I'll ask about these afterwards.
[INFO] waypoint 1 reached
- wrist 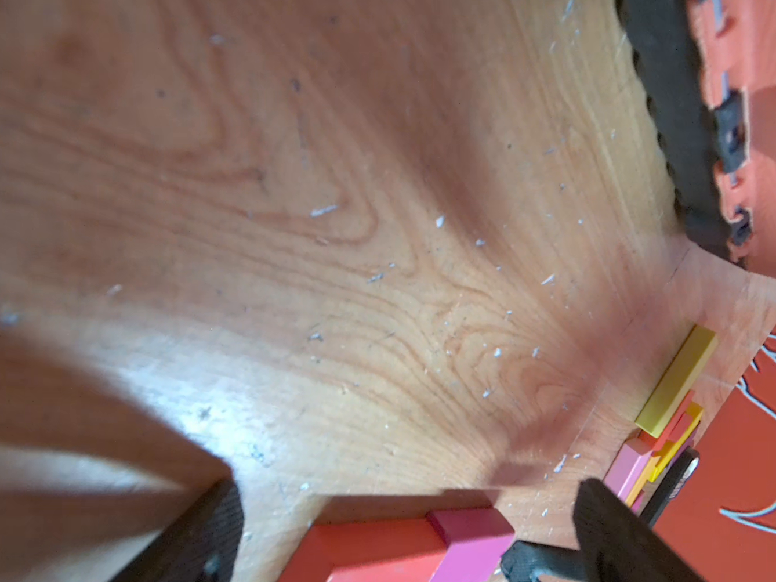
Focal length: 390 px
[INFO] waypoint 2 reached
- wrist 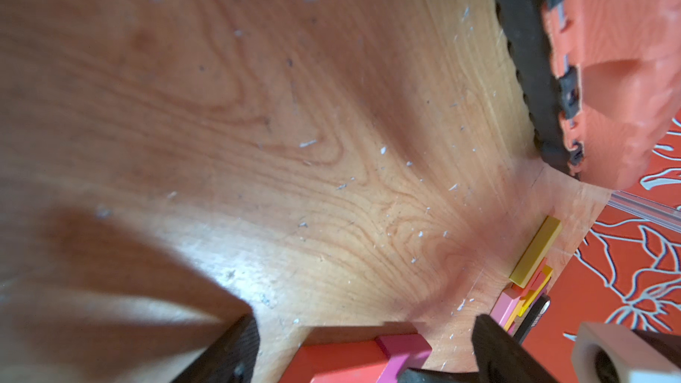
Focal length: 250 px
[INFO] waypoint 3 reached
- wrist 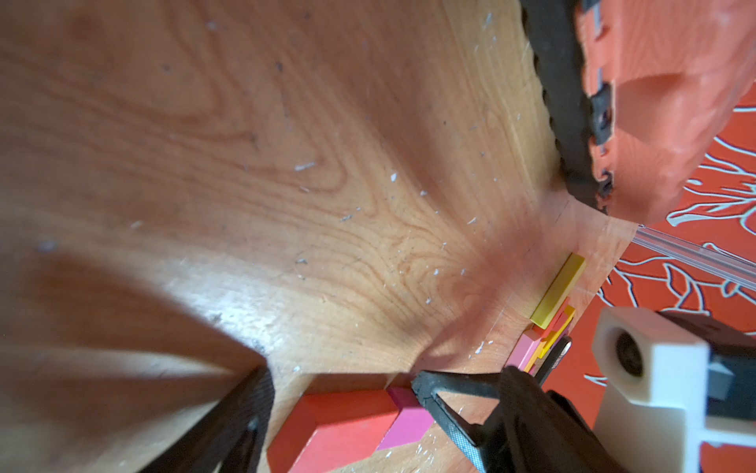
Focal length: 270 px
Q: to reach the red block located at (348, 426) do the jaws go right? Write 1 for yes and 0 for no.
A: 0
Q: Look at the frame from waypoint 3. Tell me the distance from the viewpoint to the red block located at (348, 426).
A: 11.9 cm
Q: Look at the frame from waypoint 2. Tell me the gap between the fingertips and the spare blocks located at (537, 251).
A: 29.7 cm
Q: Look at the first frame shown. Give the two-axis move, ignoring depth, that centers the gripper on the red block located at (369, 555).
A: left by 1.0 cm / down by 4.0 cm
